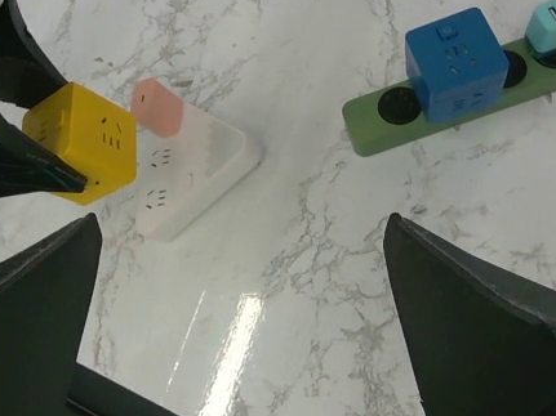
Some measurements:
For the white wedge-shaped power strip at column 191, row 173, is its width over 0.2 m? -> Nope
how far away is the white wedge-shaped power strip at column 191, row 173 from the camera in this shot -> About 459 mm
